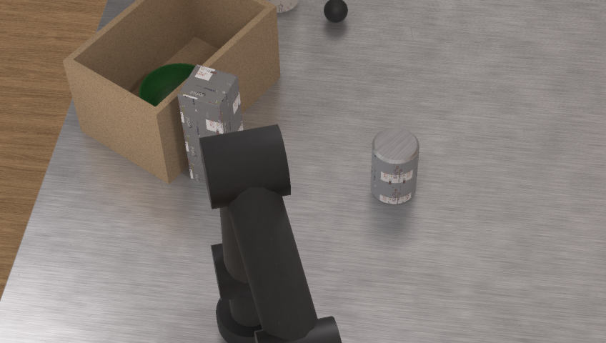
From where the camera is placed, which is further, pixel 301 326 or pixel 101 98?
pixel 101 98

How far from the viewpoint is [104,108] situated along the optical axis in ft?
6.080

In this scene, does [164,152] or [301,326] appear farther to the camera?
[164,152]

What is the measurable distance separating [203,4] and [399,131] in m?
0.454

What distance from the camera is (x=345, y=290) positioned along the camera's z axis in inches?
68.81

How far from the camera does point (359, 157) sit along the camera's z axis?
1914mm

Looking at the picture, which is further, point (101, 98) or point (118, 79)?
point (118, 79)

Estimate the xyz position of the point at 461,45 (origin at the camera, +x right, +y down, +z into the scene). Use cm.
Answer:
(28.6, -22.8, 207.5)

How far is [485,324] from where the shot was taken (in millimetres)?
1704

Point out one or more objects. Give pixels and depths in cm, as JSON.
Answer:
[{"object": "ball", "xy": [335, 11], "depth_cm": 208.7}]

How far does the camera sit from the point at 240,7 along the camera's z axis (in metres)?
1.952

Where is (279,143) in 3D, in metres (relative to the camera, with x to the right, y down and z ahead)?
(-0.025, -0.029, 1.226)

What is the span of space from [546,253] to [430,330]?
23.3cm

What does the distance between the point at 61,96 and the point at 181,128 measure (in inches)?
44.94

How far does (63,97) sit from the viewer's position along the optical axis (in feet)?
9.487

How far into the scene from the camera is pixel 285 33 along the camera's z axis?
210.5 cm

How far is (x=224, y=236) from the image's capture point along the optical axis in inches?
56.63

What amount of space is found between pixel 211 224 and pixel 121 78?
326 mm
